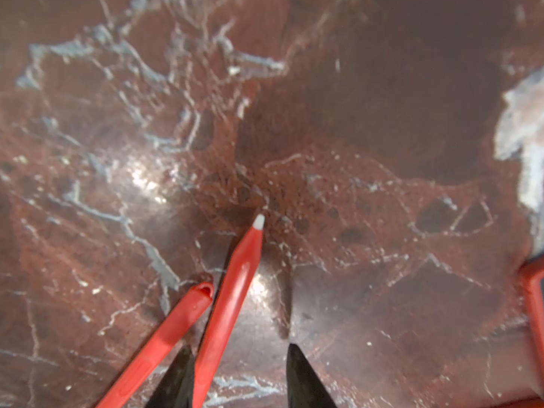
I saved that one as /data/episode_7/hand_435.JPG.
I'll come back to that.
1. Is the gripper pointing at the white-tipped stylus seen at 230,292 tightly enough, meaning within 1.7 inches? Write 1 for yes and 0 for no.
1
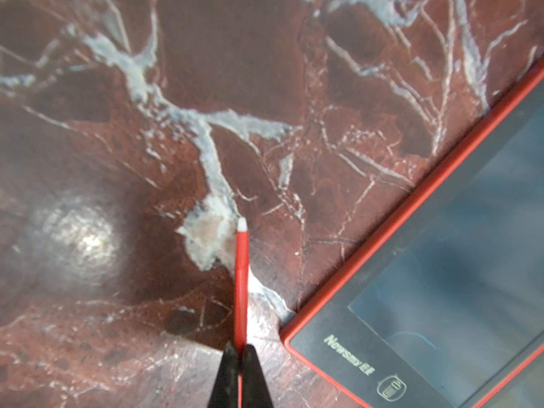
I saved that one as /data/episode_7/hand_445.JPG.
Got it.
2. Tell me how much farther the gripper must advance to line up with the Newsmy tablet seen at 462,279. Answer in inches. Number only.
1.0
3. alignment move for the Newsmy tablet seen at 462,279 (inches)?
right by 3.9 / up by 0.5
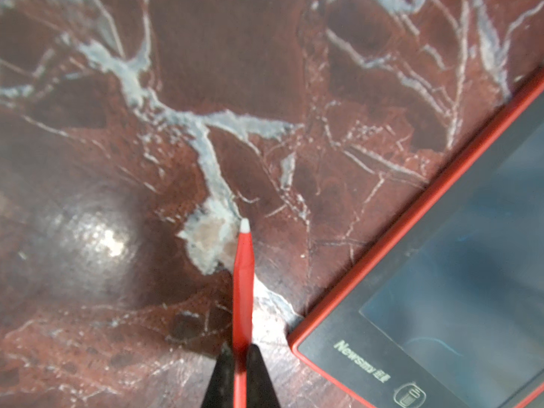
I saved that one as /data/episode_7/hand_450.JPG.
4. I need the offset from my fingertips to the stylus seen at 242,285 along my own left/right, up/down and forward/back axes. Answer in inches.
right by 0.0 / up by 1.2 / forward by 0.1
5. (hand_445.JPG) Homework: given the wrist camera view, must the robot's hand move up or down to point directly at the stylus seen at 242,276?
up
